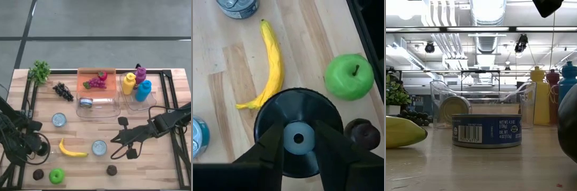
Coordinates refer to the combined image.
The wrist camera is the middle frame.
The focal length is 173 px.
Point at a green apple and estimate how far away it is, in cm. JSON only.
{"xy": [350, 75], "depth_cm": 26.8}
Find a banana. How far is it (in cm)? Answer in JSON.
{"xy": [272, 69], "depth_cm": 30.6}
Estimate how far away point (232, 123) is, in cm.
33.0
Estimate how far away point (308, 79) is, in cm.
33.7
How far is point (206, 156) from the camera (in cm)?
32.3
